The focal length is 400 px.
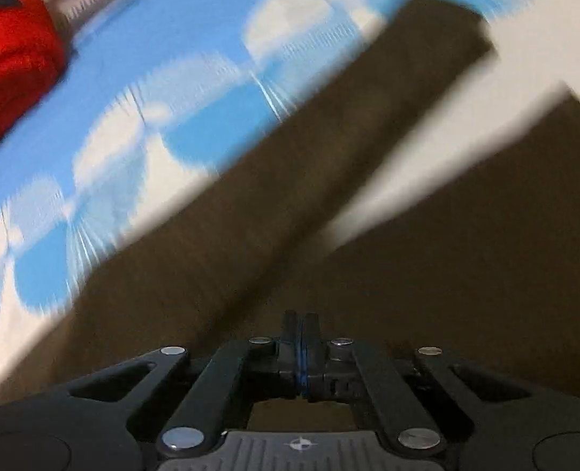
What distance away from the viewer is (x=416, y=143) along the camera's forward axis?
315 mm

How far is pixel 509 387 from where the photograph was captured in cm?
7.0

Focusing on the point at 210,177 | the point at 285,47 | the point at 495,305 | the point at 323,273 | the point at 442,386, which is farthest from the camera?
the point at 285,47

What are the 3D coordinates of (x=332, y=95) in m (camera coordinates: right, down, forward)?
(0.041, -0.138, 0.378)

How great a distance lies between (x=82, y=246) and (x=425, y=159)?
1.264ft

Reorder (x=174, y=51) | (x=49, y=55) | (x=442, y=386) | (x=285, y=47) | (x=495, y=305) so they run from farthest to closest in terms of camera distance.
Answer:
(x=49, y=55)
(x=174, y=51)
(x=285, y=47)
(x=495, y=305)
(x=442, y=386)

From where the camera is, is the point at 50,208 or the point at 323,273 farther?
the point at 50,208

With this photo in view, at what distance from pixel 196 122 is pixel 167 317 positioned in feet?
0.78

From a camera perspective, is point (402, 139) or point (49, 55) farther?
point (49, 55)

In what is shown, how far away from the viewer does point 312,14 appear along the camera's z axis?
47.2 cm

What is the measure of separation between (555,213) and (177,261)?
0.998ft

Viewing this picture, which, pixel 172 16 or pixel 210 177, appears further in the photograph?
pixel 172 16

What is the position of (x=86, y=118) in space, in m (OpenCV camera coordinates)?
(-0.341, -0.193, 0.588)

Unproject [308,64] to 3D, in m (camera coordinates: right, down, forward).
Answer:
(0.020, -0.192, 0.421)

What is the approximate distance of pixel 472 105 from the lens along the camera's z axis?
1.018ft

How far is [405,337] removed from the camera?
243mm

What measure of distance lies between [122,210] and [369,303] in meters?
0.30

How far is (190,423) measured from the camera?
0.06 m

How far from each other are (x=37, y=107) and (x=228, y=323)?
78.3cm

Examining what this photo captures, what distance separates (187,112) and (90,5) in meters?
0.93

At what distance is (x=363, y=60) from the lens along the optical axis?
0.39 meters

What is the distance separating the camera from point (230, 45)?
51.0 centimetres

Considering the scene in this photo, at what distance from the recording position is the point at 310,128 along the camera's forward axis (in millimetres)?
366
